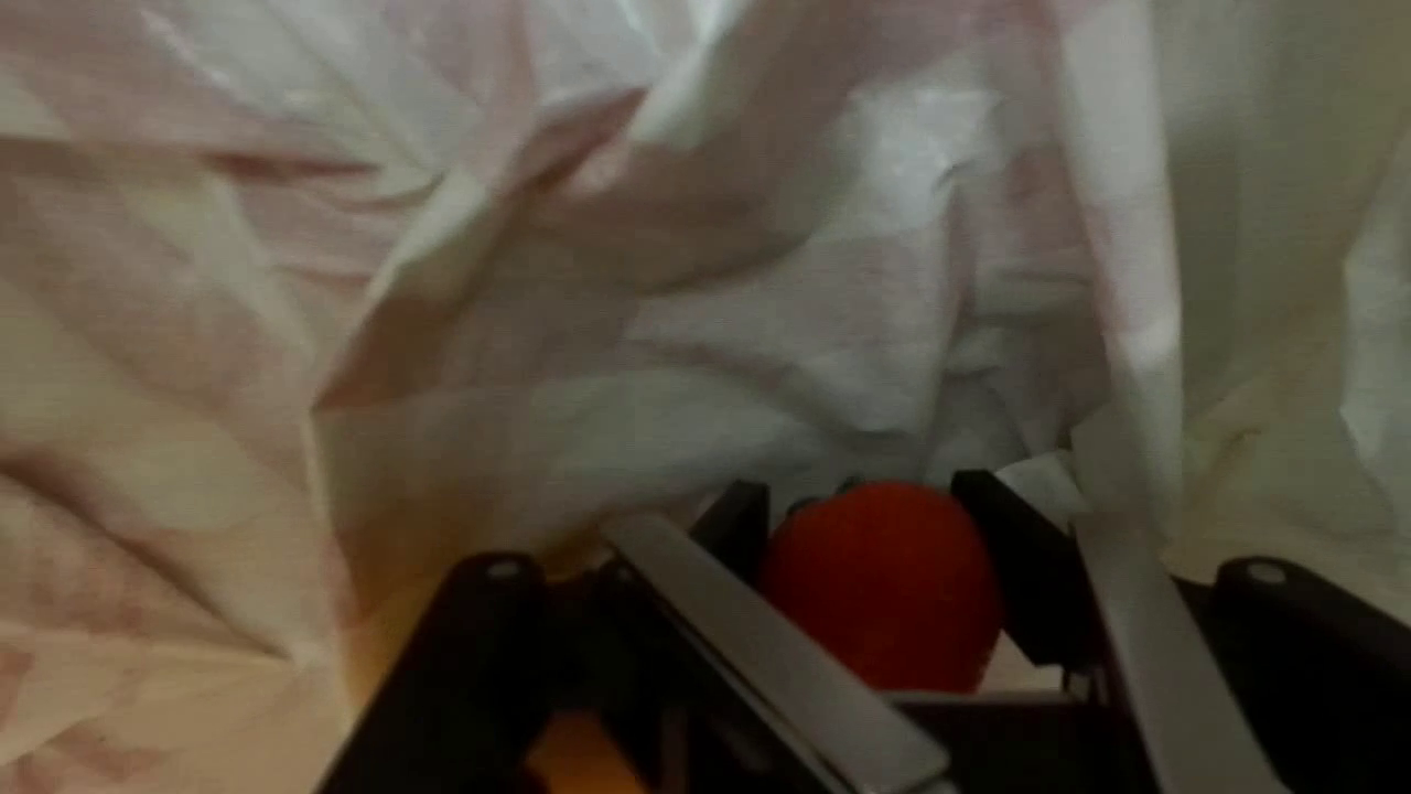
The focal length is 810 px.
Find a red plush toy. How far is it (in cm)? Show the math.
Pixel: (879, 577)
Endpoints: (810, 506), (989, 657)
Size in the image = √((989 - 810)² + (657 - 506)²) = 234 px
Physical size ≈ 3.8 cm
Depth = focal length × physical size / size in the image = 810 × 3.8 / 234 = 13.2 cm
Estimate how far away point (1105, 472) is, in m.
0.167
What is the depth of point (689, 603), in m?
0.113
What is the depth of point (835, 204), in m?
0.140
